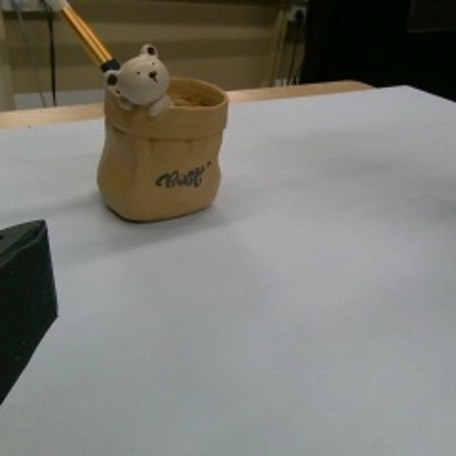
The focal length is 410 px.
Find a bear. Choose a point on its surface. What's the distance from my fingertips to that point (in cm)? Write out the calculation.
Where the fingertips would meet: pixel (251, 235), depth ≈ 11.2 cm
Bear: pixel (137, 80), depth ≈ 21.6 cm
Ahead = object depth - fingertip depth = 21.6 - 11.2 = 10.4 cm
Right of the fingertips ≈ -5.0 cm
Down from the fingertips ≈ -7.9 cm
Distance = sqrt(ahead^2 + right^2 + down^2) = sqrt(10.4^2 + (-5.0)^2 + (-7.9)^2) = 14.0 cm
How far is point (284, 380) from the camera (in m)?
0.184
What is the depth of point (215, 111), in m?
0.249
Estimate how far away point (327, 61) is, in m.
1.282
